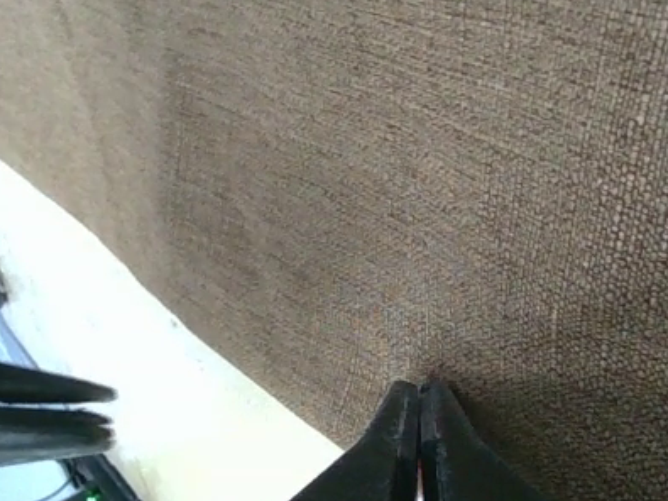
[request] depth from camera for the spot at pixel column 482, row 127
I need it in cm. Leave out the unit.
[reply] 11.3
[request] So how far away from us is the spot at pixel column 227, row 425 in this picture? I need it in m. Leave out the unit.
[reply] 0.277
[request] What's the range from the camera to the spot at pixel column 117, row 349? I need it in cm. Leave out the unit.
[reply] 38.3
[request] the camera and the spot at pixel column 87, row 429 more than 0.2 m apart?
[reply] nope
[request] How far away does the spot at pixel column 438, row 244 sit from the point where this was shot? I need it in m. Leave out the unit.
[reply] 0.129
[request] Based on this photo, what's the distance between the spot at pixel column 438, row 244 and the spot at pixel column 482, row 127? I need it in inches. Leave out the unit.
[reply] 1.0
